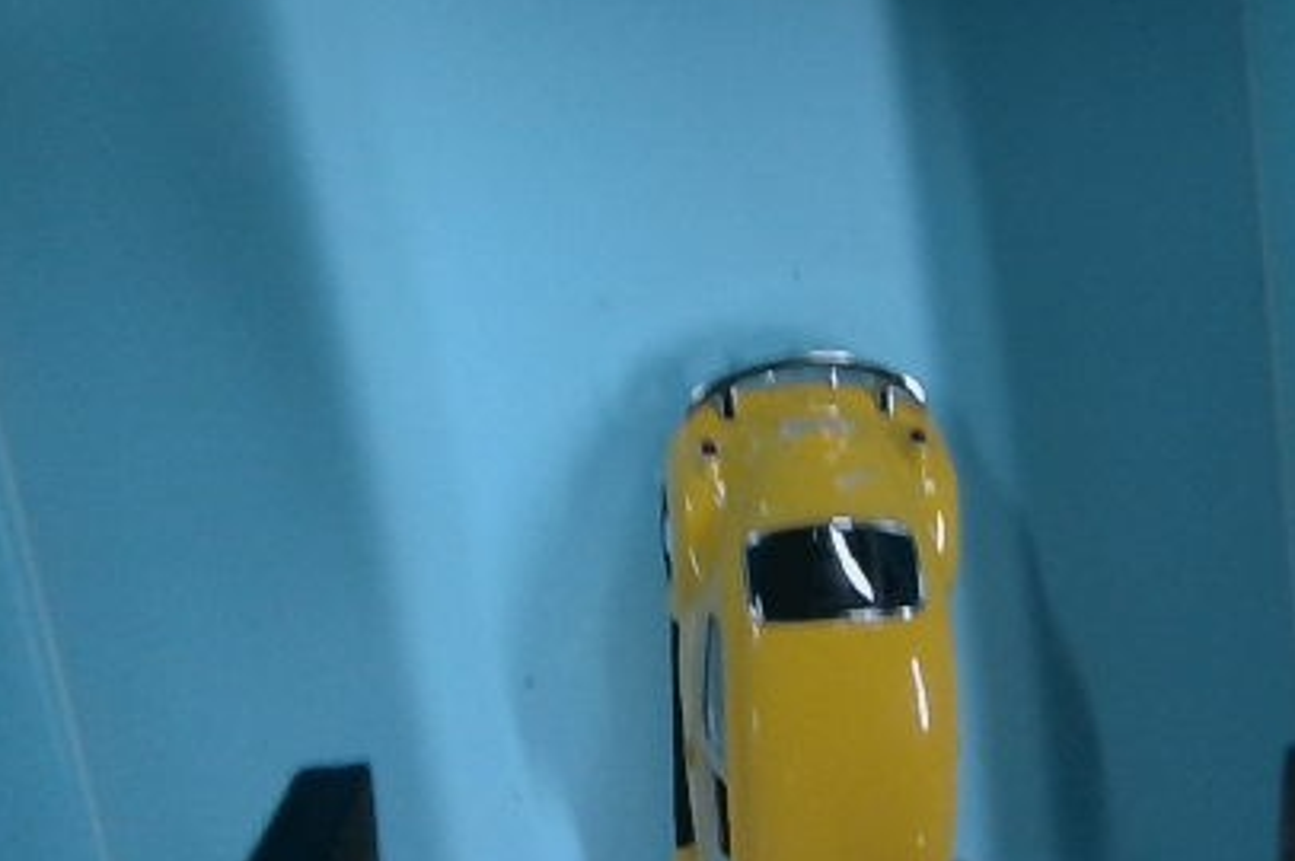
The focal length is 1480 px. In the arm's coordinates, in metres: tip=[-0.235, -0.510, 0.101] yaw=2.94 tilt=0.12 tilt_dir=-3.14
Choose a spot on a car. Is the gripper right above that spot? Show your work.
Car: pixel (811, 527)
Spot straight below the gripper: (737, 597)
Error right in the picture ≈ 0.012 m
Error up in the picture ≈ 0.010 m
Picture right, in the arm's axes = (cos(yaw), sin(yaw)) = (cos(2.94), sin(2.94)) = (-0.980, 0.200)
Picture up, in the arm's axes = (-sin(yaw), cos(yaw)) = (-0.200, -0.980)
Move = error right × picture right + error up × picture up = 0.012 × (-0.980, 0.200) + 0.010 × (-0.200, -0.980) = (-0.014, -0.007) m
Target = tip + move = (-0.235, -0.510) + (-0.014, -0.007) = (-0.249, -0.517) m
Distance to move = √((-0.014)² + (-0.007)²) = 0.016 m
Lined up (within 0.02 m)? 0.016 < 0.02, so yes
